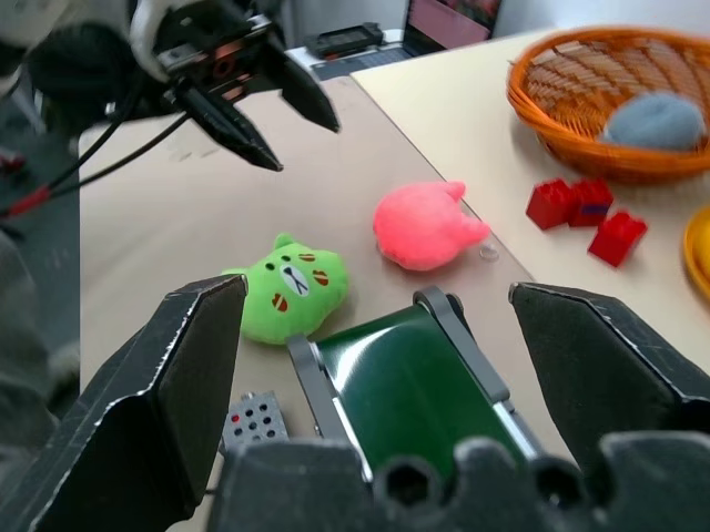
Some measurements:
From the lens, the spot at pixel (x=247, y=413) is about 293 mm away.
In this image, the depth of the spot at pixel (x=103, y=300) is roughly 384 mm.
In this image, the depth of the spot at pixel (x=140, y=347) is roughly 63 mm.
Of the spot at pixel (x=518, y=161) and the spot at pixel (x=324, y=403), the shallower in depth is the spot at pixel (x=324, y=403).
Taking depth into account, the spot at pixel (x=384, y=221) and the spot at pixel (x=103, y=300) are 259 mm apart.
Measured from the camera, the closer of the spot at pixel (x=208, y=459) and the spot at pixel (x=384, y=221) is the spot at pixel (x=208, y=459).
